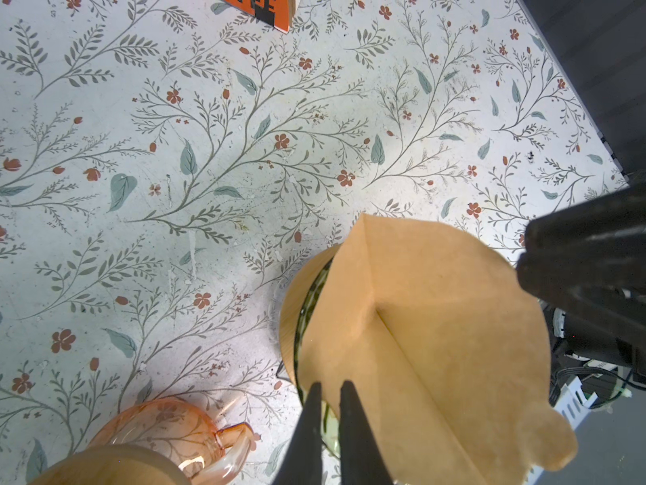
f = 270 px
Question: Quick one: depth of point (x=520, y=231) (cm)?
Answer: 33.5

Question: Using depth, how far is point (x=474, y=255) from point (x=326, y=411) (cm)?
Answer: 8.4

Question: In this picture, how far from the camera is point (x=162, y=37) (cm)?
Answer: 26.8

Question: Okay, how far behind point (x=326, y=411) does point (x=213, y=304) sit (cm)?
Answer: 13.9

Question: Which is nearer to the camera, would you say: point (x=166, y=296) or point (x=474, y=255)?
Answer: point (x=474, y=255)

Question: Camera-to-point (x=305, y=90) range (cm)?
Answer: 29.5

